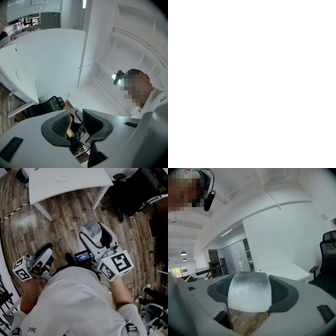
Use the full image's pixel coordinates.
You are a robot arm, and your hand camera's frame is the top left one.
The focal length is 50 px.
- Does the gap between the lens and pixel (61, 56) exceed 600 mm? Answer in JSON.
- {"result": true}
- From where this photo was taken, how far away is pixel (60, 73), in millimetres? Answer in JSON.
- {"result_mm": 1284}
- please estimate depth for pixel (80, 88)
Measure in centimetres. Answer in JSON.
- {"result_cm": 284.0}
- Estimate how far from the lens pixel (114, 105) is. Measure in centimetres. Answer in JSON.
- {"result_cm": 242.6}
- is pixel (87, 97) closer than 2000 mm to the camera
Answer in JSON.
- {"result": false}
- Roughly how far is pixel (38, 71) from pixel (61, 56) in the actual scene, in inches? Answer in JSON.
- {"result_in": 24.4}
